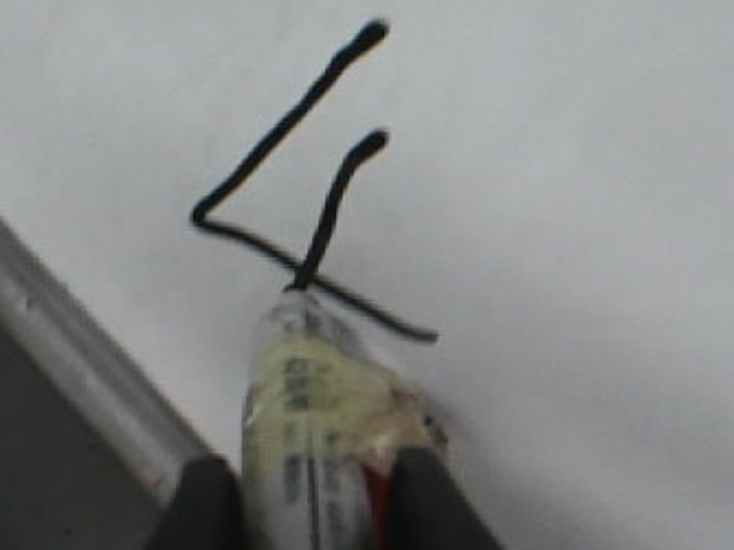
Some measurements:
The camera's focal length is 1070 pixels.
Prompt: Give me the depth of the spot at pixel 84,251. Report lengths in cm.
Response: 23.1

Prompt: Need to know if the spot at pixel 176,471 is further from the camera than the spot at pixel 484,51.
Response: yes

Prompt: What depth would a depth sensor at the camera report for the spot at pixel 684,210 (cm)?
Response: 16.5

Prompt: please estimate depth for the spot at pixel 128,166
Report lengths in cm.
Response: 22.1

